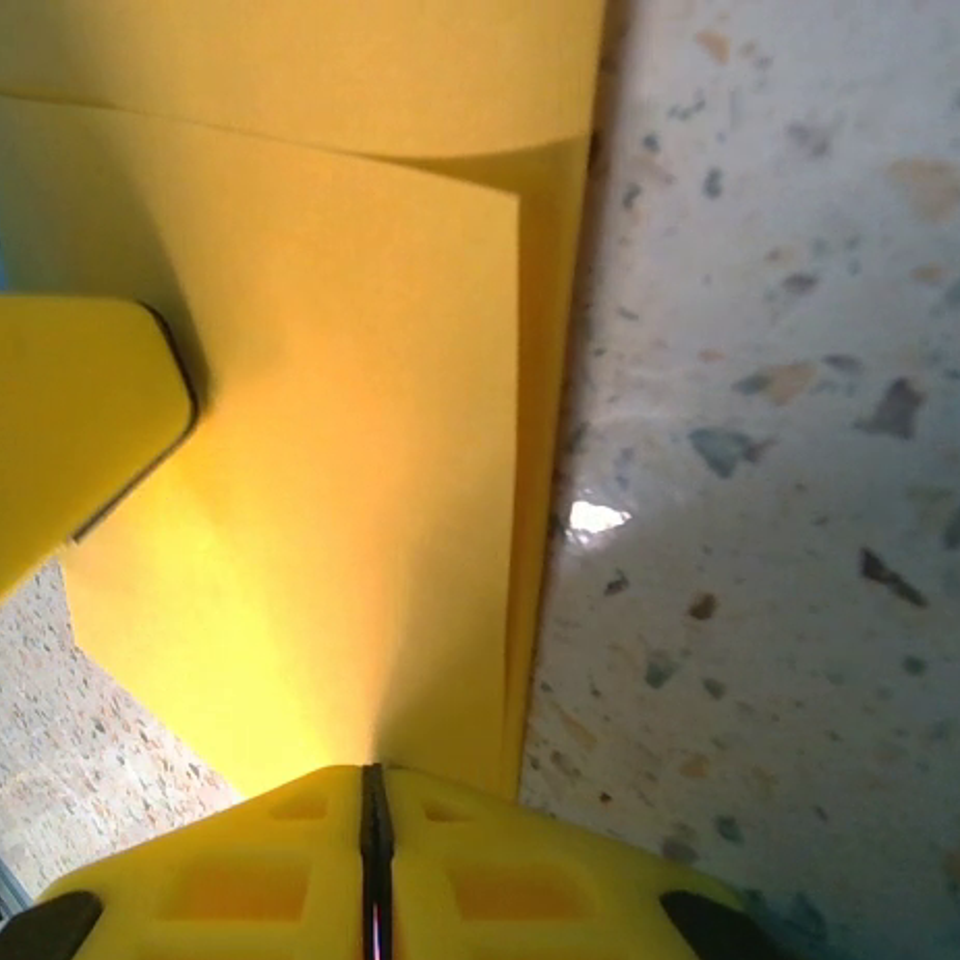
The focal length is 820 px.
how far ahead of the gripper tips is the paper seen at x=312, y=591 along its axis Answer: 0.007 m along the approach axis.
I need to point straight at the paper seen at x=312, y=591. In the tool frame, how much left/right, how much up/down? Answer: You'd move 0.007 m to the left and 0.025 m up.
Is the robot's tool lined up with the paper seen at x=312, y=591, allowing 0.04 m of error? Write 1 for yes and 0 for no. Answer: 1
